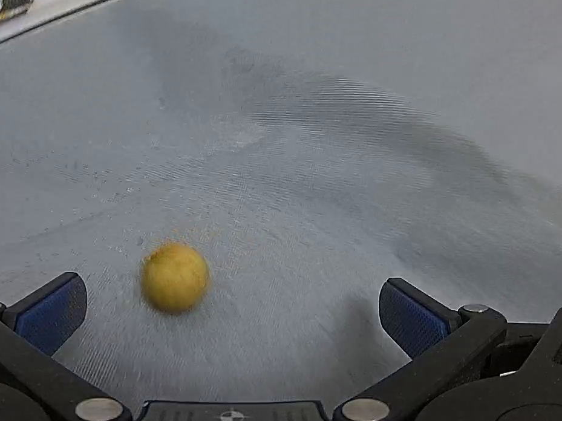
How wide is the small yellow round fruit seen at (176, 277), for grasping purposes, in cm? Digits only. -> 2.6
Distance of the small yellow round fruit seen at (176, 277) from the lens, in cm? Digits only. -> 15.7
